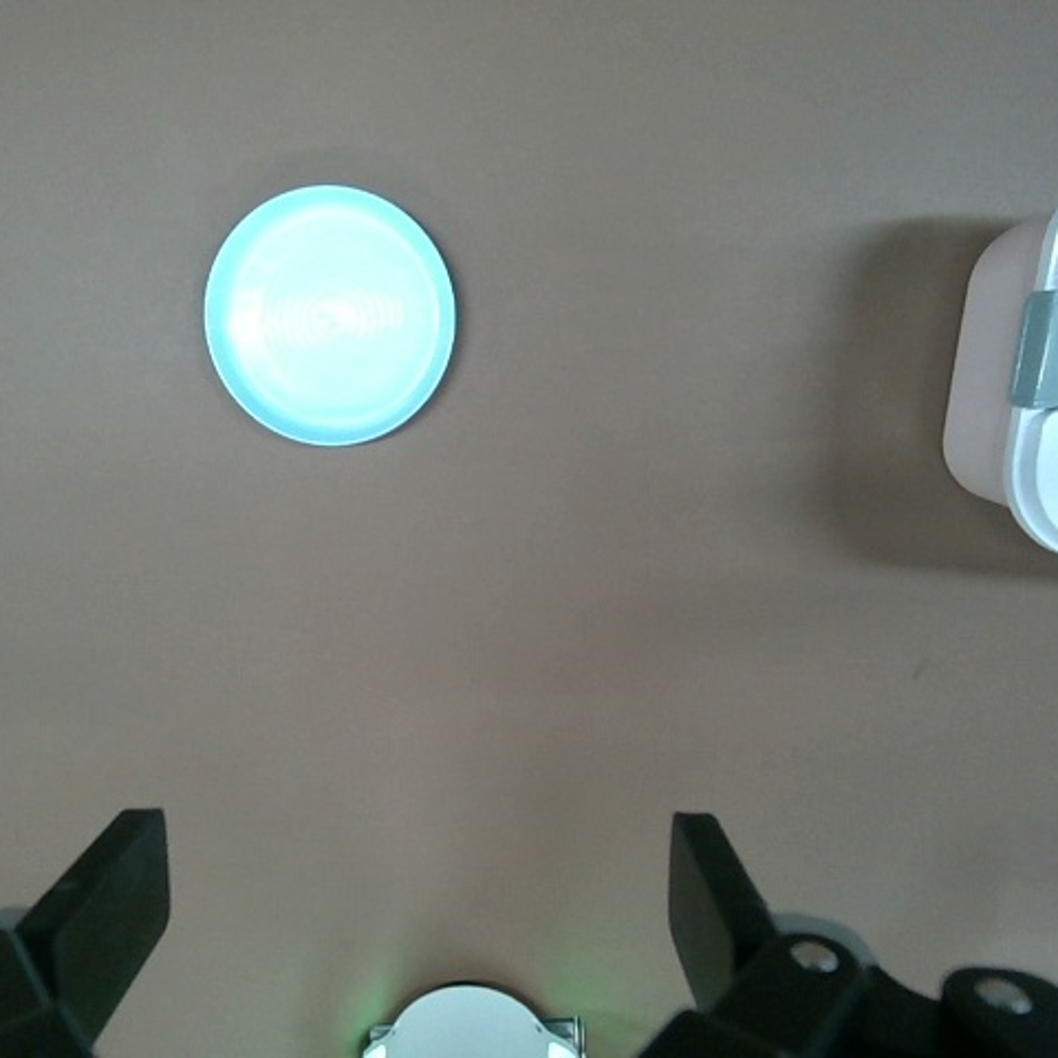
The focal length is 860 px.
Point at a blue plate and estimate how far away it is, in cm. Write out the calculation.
Location: (329, 303)
Edge pixels: (330, 186), (330, 444)
Size in the image = 444 - 186 = 258 px
Physical size ≈ 18.4 cm
Distance = focal length × physical size / size in the image = 860 × 18.4 / 258 = 61.3 cm
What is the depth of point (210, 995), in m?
0.754
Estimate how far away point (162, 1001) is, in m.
0.757
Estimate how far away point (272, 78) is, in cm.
61.2
